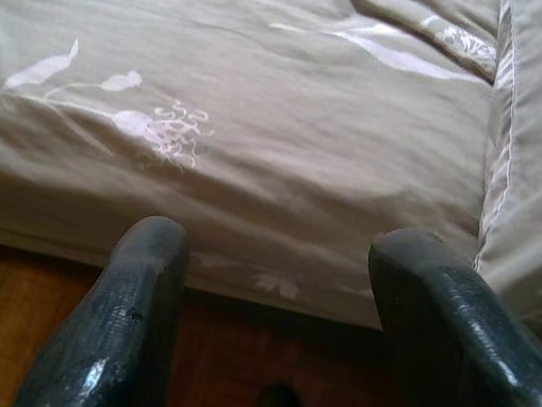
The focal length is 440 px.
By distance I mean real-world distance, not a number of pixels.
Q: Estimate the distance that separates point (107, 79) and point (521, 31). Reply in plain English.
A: roughly 33.5 centimetres
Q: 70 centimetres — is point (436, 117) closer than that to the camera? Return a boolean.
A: true
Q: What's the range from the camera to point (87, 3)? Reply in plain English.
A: Roughly 36.9 centimetres from the viewpoint.
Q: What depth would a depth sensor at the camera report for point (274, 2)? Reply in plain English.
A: 38.4 centimetres from the camera.
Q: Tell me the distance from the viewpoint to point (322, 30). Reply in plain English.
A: Roughly 37.6 centimetres.
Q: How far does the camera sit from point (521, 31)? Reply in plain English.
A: Looks like 35.3 centimetres.
